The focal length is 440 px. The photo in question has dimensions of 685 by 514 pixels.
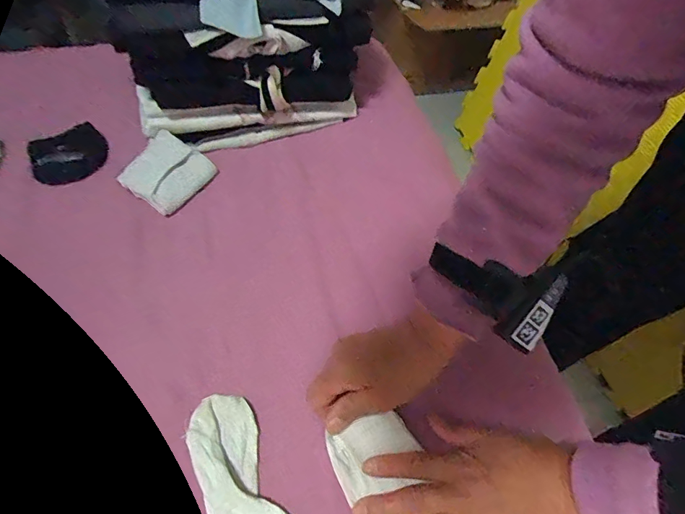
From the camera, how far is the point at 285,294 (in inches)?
26.92

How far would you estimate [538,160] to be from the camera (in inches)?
11.71

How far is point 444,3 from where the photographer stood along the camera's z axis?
1.124m

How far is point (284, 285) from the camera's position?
2.224ft

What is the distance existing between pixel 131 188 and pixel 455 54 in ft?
3.279

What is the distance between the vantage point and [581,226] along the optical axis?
319 mm

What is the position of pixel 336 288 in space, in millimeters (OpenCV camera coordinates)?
(-10, 52, 717)

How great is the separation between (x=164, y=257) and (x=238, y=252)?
98 millimetres

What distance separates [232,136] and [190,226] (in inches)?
5.08

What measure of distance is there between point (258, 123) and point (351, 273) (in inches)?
11.20

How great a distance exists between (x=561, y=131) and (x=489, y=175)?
0.052 m

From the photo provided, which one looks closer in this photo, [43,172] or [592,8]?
[592,8]

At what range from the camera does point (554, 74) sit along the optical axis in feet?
0.909

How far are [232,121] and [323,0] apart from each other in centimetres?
17.4

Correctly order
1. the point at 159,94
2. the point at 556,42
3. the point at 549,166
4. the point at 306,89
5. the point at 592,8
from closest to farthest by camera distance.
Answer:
1. the point at 592,8
2. the point at 556,42
3. the point at 549,166
4. the point at 159,94
5. the point at 306,89

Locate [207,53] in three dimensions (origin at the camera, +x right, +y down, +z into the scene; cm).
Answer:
(-14.4, -21.7, 46.4)

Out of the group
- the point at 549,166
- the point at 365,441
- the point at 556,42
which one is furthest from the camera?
the point at 365,441

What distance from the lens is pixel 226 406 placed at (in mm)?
370

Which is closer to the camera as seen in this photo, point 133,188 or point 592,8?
point 592,8

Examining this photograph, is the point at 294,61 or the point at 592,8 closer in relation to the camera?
the point at 592,8

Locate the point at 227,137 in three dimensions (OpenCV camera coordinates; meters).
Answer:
(-0.147, -0.152, 0.556)

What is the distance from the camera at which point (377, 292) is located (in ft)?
2.407

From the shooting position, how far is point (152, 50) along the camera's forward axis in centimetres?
46.0
